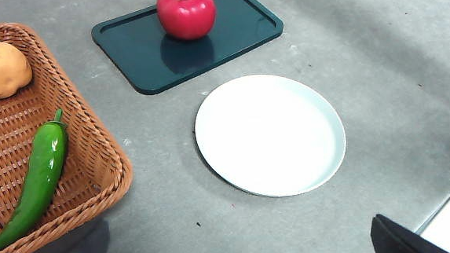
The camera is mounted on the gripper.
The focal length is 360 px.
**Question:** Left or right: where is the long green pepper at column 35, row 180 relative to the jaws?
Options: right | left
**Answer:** left

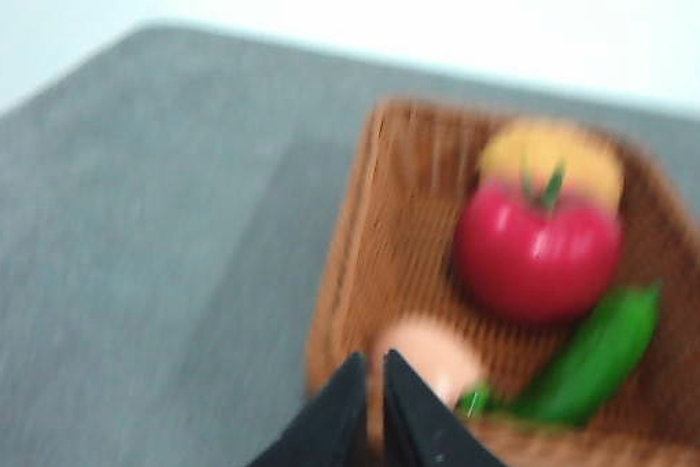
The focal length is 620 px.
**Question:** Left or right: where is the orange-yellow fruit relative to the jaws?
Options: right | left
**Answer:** right

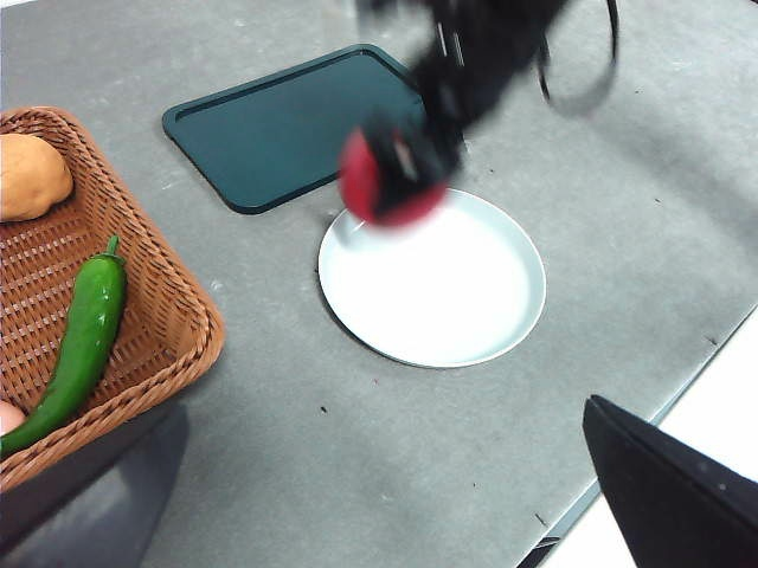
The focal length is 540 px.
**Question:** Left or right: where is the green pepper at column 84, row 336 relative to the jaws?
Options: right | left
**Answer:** left

